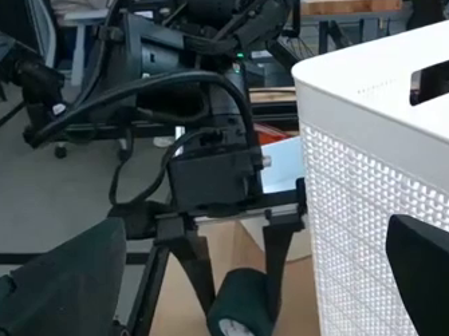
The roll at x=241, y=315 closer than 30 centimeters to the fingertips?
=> yes
